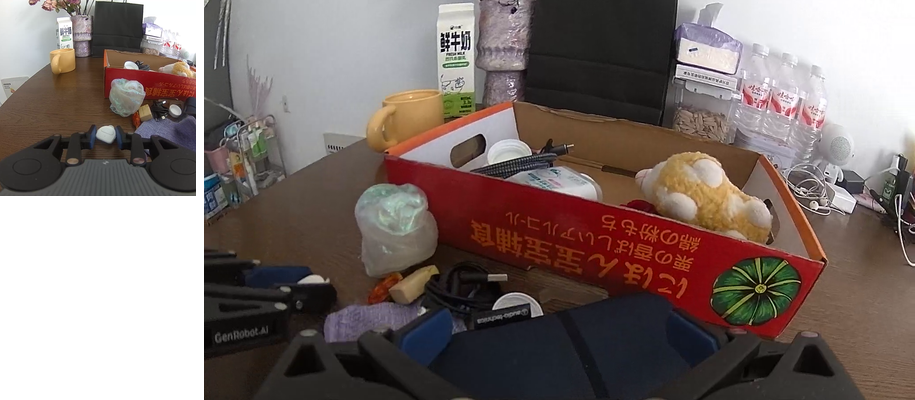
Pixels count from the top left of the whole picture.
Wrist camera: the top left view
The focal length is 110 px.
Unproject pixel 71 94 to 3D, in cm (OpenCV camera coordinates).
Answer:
(-6.4, -1.0, 26.7)

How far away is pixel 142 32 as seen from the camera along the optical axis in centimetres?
49.2

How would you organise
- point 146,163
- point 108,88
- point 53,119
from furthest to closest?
point 108,88 → point 53,119 → point 146,163

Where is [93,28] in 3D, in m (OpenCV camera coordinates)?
(-0.033, -0.378, 0.526)

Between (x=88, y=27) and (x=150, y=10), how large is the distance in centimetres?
40.6

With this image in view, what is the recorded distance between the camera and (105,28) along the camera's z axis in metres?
0.502

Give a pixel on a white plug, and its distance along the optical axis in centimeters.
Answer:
(106,134), 13.5 centimeters

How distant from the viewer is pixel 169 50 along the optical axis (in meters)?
0.567

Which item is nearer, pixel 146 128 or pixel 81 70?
pixel 146 128

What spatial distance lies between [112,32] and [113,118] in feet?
1.615

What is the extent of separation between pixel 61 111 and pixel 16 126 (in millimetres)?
103

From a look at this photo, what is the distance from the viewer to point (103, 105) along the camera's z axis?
0.748 feet

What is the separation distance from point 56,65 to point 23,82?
0.731 meters

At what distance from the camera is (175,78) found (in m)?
0.202

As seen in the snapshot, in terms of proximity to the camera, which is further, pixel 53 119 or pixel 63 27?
pixel 63 27

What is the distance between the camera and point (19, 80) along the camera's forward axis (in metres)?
0.824

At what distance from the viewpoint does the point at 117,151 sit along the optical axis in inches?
5.55

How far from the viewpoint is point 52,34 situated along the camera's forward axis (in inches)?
24.36
